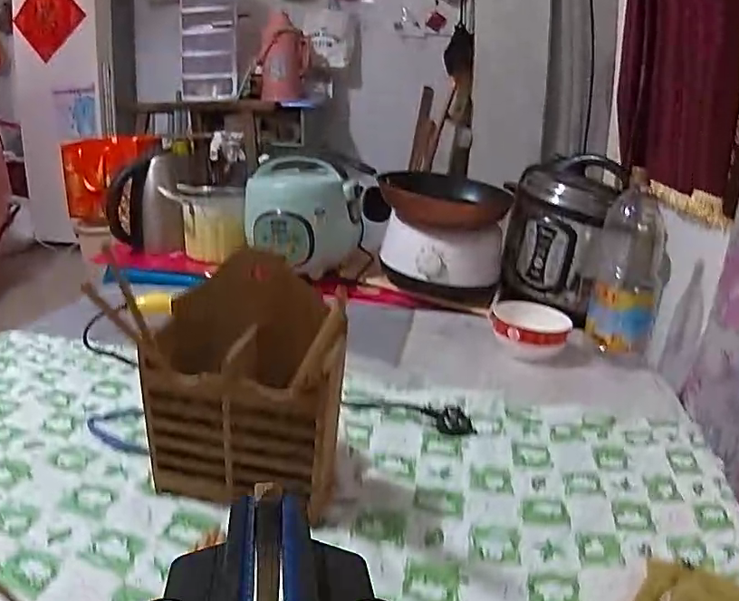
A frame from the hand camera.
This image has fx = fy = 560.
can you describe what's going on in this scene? it's a home kitchen or dining area with a table covered by a green and white patterned cloth. a slatted holder with sticks in it stands near the gripper, and behind it are a kettle, pots, cookers, a pan, a bowl and a clear bottle. there are shelves against the wall at the back and a dark red curtain on the right.
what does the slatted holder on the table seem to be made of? wood or bamboo
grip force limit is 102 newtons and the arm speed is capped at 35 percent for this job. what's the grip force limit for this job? 102 newtons
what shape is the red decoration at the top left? it's a diamond shape, like a square standing on one corner.
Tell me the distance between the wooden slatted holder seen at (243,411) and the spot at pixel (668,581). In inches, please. 12.9 inches.
